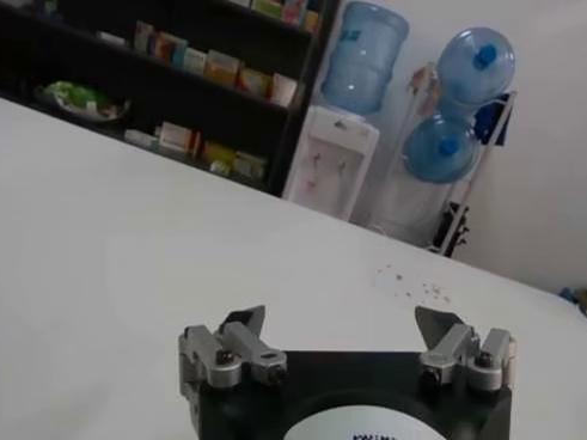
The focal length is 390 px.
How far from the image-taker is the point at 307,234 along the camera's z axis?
582 mm

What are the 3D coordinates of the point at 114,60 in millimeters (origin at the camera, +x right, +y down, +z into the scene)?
(-857, -767, 1942)

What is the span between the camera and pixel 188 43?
1865 mm

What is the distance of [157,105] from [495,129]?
1.549m

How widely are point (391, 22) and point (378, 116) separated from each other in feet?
1.584

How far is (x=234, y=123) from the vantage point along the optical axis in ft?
6.316

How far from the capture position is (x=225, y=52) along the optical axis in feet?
6.081

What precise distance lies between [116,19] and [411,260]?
1929 millimetres

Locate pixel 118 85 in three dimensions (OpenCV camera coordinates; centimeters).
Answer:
(-85.0, -65.8, 197.7)

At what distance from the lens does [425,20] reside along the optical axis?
1.678 meters

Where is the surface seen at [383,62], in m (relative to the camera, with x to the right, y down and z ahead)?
(0.347, -0.606, 1.486)

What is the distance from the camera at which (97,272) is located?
0.364 meters

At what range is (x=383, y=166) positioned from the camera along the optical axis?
1911mm

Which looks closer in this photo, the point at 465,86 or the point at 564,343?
the point at 564,343

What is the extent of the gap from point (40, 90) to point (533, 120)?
2274 millimetres

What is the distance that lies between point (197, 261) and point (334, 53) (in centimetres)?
135.1

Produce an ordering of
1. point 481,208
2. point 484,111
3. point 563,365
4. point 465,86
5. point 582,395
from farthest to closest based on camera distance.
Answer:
point 481,208 > point 484,111 > point 465,86 > point 563,365 > point 582,395

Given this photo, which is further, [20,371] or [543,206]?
[543,206]

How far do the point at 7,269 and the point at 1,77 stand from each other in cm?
207.4

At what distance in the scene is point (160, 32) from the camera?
1.849m

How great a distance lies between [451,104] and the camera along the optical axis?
1504mm

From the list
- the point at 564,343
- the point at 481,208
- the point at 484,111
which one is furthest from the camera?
the point at 481,208
